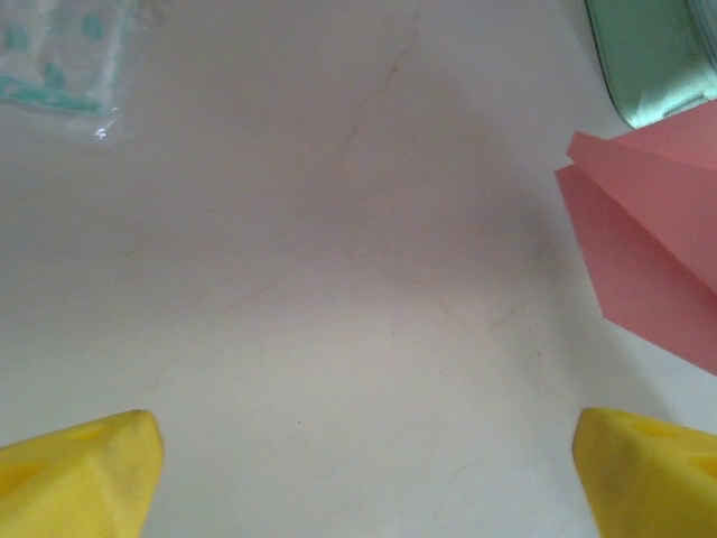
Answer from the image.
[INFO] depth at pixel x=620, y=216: 25.2 cm
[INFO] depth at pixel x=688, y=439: 7.3 cm
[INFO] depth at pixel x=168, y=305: 18.9 cm
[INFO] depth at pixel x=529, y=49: 38.6 cm
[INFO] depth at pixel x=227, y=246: 20.8 cm
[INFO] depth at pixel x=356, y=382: 22.4 cm
